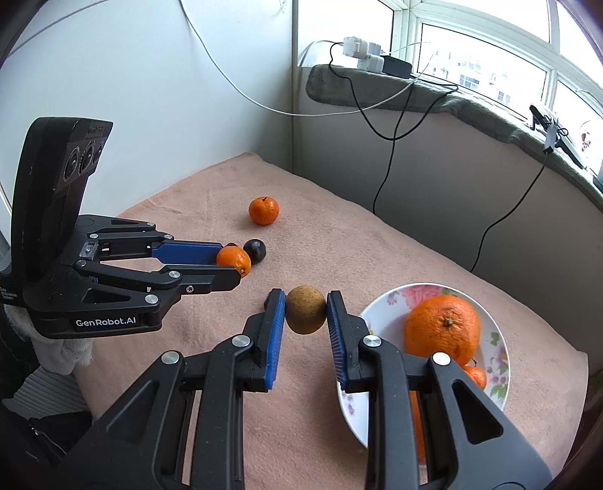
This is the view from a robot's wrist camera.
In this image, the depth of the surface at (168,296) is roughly 4.2 inches.
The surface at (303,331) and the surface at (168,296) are 3.0 inches apart.
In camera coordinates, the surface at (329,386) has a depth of 6.7 inches.
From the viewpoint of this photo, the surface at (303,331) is 4.7 inches away.
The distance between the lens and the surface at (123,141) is 10.2 inches.
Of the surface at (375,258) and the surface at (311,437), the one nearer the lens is the surface at (311,437).
